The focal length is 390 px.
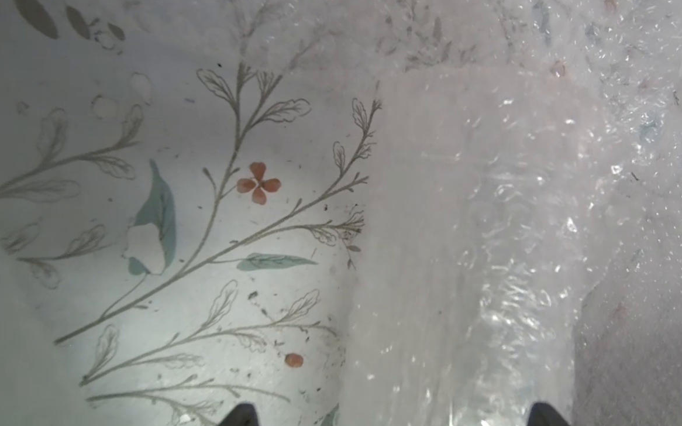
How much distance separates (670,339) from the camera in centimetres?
25.9

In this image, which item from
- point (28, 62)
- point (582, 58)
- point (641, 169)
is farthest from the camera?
point (641, 169)

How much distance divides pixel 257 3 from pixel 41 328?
0.114 metres

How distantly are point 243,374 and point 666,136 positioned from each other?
0.898ft

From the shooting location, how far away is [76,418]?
13.9 cm

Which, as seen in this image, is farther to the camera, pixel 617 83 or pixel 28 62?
pixel 617 83

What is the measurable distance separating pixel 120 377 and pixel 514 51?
0.197m

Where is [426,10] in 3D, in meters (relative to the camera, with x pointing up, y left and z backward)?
(0.077, -0.035, -0.154)

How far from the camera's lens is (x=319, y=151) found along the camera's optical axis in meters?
0.150

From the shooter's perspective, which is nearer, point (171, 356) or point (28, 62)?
point (28, 62)

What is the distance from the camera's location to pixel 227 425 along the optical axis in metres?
0.091

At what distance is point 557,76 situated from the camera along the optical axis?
0.605 ft

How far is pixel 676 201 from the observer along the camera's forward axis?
0.238 m

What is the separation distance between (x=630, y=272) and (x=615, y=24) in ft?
0.465

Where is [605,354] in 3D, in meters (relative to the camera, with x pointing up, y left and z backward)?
(-0.085, -0.169, -0.231)

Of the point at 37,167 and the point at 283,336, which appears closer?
the point at 37,167

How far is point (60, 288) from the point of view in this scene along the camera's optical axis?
0.131m

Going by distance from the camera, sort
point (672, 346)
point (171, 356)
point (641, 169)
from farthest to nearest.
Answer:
point (672, 346) > point (641, 169) > point (171, 356)

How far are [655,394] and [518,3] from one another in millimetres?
280

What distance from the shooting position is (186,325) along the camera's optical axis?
0.146 meters

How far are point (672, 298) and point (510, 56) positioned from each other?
0.718 feet

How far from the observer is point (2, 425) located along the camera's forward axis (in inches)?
5.19

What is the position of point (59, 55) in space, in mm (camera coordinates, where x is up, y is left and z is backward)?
(41, 77, -121)
